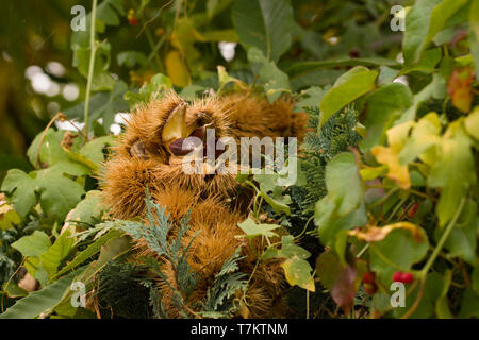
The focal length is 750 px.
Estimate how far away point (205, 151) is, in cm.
55.3
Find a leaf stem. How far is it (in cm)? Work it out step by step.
Pixel: (443, 239)
Edges: (423, 278), (465, 199)
Apparent span = √((465 − 423)² + (278 − 199)²) = 89 px
True span ≈ 4.9 cm
Distance = focal length × true span / apparent span = 750 × 4.9 / 89 = 41.3 cm
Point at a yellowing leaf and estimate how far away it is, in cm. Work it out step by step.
Pixel: (385, 231)
Edges: (348, 234), (420, 231)
Apparent span = √((420 − 348)² + (234 − 231)²) = 72 px
True span ≈ 3.9 cm
Distance = focal length × true span / apparent span = 750 × 3.9 / 72 = 40.6 cm
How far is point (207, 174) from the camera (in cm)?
53.7
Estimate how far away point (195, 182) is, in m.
0.53
